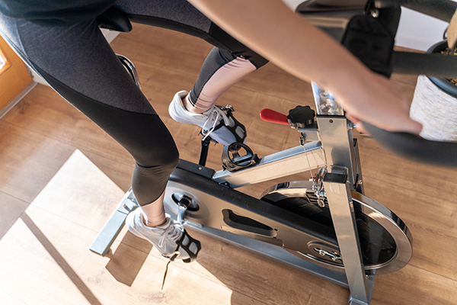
Question: Looking at this picture, how long is the white sneaker at [209, 120]? Measure in m. Use a full sentence.
Answer: Lengthwise, the white sneaker at [209, 120] comes in at around 0.26 m.

Question: Do you think the white sneaker at [209, 120] or the red adjustment lever is closer to the camera? Use a full sentence.
Answer: When the white sneaker at [209, 120] and the red adjustment lever are compared by distance to the camera, the closer is the red adjustment lever.

Question: Determine the physical width of the bike water bottle holder. Measure in m. Use a full sentence.
Answer: The width of the bike water bottle holder is 0.08 m.

Question: Does the width of the red adjustment lever exceed 0.01 m?
Answer: yes

Question: The bike water bottle holder and the bike base stand at [114, 224]: which is further from the camera? Use a full sentence.
Answer: Of the pair the bike water bottle holder and the bike base stand at [114, 224], the one farther out is the bike base stand.

Question: The white sneaker at [209, 120] — how wide is it in reality? Measure in m. Use a full sentence.
Answer: To fit around the white sneaker at [209, 120], the fingers should spread 0.10 m.

Question: Find the real distance, not the image one, between the red adjustment lever at [273, 117] and the bike water bottle holder at [238, 158]. Measure in m. Use a full sentence.
Answer: The actual distance between the red adjustment lever at [273, 117] and the bike water bottle holder at [238, 158] is close to 0.23 m.

